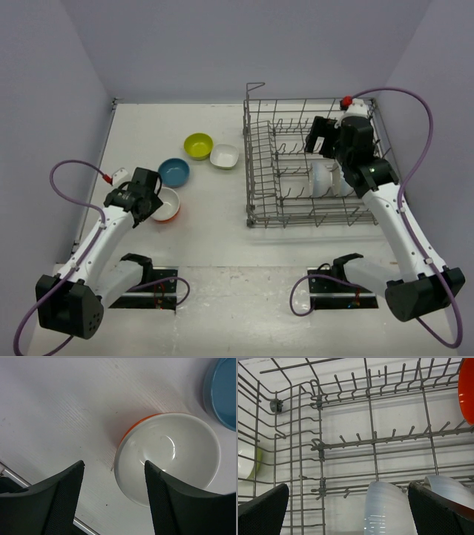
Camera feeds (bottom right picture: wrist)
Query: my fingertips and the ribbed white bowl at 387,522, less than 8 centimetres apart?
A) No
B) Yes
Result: A
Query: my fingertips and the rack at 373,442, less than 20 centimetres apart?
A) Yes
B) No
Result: B
